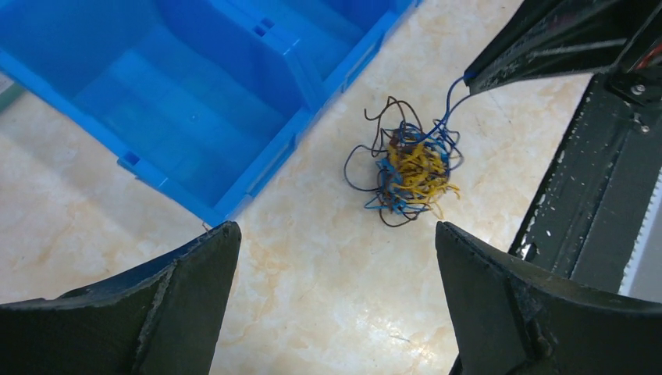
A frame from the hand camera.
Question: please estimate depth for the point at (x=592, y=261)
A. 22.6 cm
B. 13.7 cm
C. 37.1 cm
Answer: C.

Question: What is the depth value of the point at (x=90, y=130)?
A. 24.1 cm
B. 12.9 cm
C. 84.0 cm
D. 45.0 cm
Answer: A.

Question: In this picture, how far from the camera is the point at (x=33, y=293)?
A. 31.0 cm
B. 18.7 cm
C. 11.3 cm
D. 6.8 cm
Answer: A.

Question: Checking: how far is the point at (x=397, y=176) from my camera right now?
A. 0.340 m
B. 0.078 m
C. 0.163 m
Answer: A.

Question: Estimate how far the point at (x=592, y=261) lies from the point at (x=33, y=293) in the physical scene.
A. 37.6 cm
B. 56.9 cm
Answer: B.

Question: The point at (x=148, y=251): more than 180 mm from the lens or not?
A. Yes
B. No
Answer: A.

